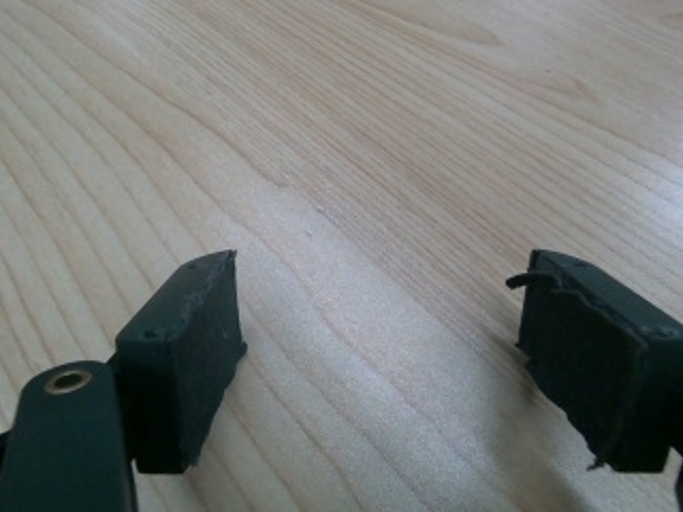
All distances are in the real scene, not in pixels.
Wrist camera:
Prompt: Quick check: how far is the point at <570, 293> from the point at <639, 459>? Roughly is fine. Say it as you would aloud.
Response: twenty-six millimetres

Prompt: Estimate how far the point at <649, 173> lies from the point at <398, 41> in the physical scene. Roughly is fine. Say it as you would aloud.
Response: ninety millimetres

Prompt: what is distance of the point at <338, 173> to the camera
Roughly is fine. Say it as you would aloud.
Response: one hundred thirty-one millimetres

Prompt: Does the point at <649, 173> appear deeper in the image than the point at <398, 41>?
Response: no

Prompt: What's the distance from my viewpoint to the point at <82, 163>? Roughly is fine. Say it as you would aloud.
Response: one hundred thirty-four millimetres

Prompt: Which one is deeper in the image, the point at <639, 459> or the point at <344, 71>?
Response: the point at <344, 71>

Prompt: Work out how far the point at <344, 71> is from the point at <338, 173>. Roughly is fine. Say it as you would aloud.
Response: forty-four millimetres

